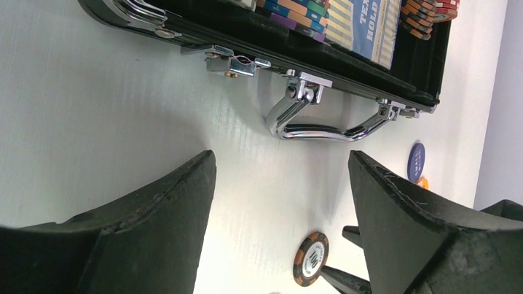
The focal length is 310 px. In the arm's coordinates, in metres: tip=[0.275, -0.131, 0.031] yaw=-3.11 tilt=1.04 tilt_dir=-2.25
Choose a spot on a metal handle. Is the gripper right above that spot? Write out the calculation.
Metal handle: pixel (302, 95)
Going straight down, the gripper lands at: (241, 147)
Gap right in the picture ≈ 0.013 m
Gap up in the picture ≈ 0.029 m
Picture right, in the arm's axes = (cos(yaw), sin(yaw)) = (cos(-3.11), sin(-3.11)) = (-1.000, -0.032)
Picture up, in the arm's axes = (-sin(yaw), cos(yaw)) = (0.032, -1.000)
Move = gap right × picture right + gap up × picture up = 0.013 × (-1.000, -0.032) + 0.029 × (0.032, -1.000) = (-0.012, -0.029) m
New position = tip + move = (0.275, -0.131) + (-0.012, -0.029) = (0.263, -0.160) m
Length of the move = √((-0.012)² + (-0.029)²) = 0.031 m
Lined up (within 0.02 m)? 0.031 ≥ 0.02, so no
